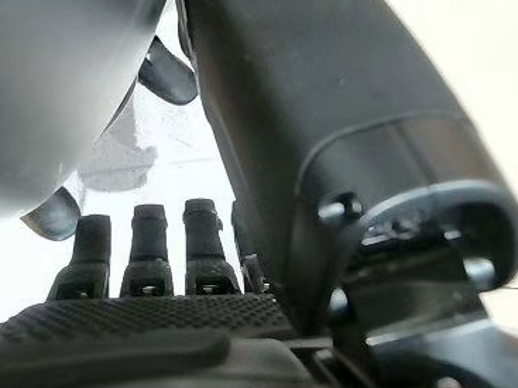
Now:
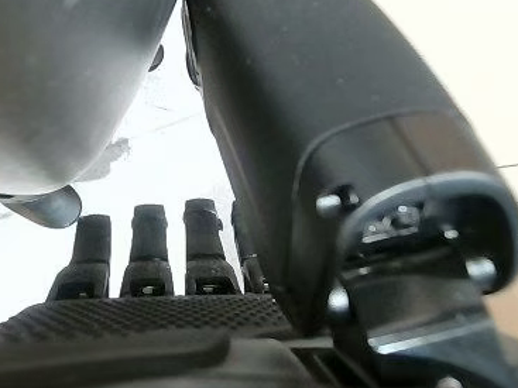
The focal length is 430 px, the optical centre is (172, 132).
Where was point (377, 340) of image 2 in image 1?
on the gripper
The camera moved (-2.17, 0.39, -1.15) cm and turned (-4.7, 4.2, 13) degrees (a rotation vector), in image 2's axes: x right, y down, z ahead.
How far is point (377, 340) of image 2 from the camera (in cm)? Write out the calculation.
In image 1: it moves with the camera, so can't triangulate
Depth by eye ~ 5.0 cm
